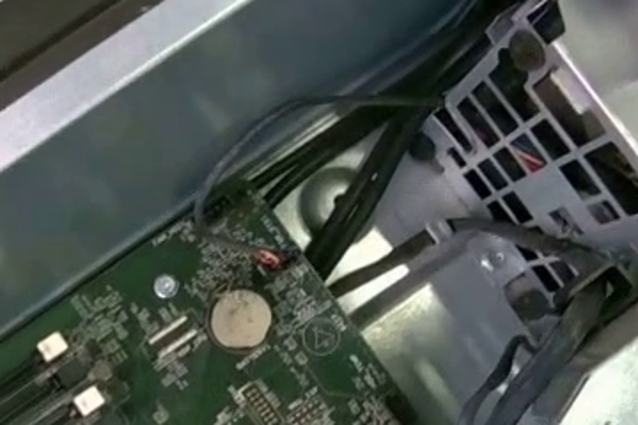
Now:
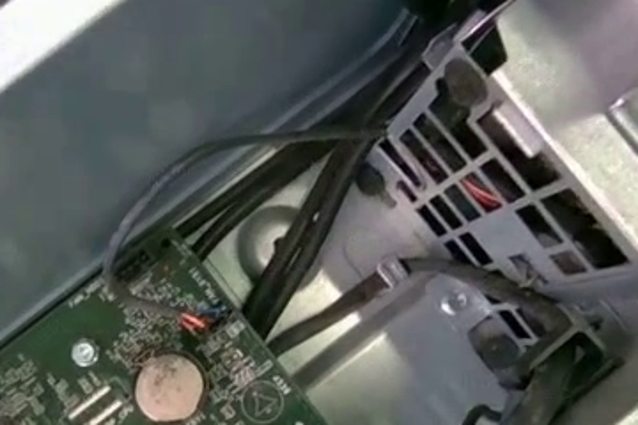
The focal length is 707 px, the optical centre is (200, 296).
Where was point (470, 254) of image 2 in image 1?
[511, 213]
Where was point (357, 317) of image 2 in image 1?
[405, 269]
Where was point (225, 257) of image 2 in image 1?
[289, 212]
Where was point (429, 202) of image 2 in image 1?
[477, 166]
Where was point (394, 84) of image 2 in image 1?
[453, 59]
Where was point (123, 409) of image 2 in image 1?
[197, 338]
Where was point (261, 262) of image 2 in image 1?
[321, 217]
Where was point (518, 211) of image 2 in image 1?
[561, 167]
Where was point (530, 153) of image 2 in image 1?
[580, 110]
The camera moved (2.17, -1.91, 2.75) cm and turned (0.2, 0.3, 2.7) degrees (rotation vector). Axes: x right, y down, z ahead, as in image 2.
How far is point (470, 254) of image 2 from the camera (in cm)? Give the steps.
Match in image 1: (511, 213)
Lens distortion: small
Without the rotation = (511, 213) rotated by (-0.2, -0.3, -2.7) degrees = (502, 201)
Parallax in y = 201 - 254 = -53 px
Pixels from centre = 201 - 296 = -95 px
Depth = (focal length × move down - pixels from centre × move ahead) / parallax = (707 × (-1.91) - (-95) × 2.75) / (-53) = (-1350.37 - (-261.25)) / (-53) = -1089.12 / (-53) = 20.5 cm
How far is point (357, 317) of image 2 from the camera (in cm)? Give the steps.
Match in image 1: (405, 269)
Lens distortion: small
Without the rotation = (405, 269) rotated by (-0.2, -0.3, -2.7) degrees = (400, 262)
Parallax in y = 262 - 317 = -55 px
Pixels from centre = 262 - 296 = -34 px
Depth = (focal length × move down - pixels from centre × move ahead) / parallax = (707 × (-1.91) - (-34) × 2.75) / (-55) = (-1350.37 - (-93.5)) / (-55) = -1256.87 / (-55) = 22.9 cm
